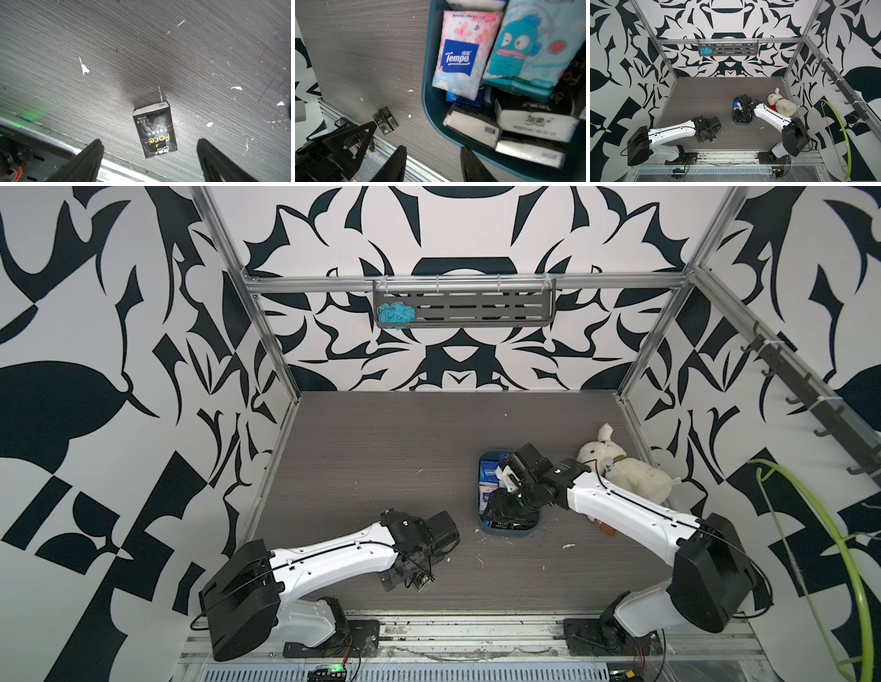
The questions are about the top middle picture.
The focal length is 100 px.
Prompt: I want to touch the pink-white Tempo packet at x=458, y=55. How should I move, in my own frame? In centimetres, please.
Response: 2.2 centimetres right / 7.3 centimetres up / 4.2 centimetres forward.

Prompt: The light teal cartoon packet at x=527, y=52: does the gripper go up or down in its camera picture to point straight at it?
Response: Up.

Prompt: Approach-axis distance from fingertips to the light teal cartoon packet at x=527, y=52, please. In centimetres, please.
Response: Around 1.9 centimetres.

Prompt: lateral delta fingertips to the light teal cartoon packet at x=527, y=52
In centimetres, please.
Response: 6.9 centimetres right.

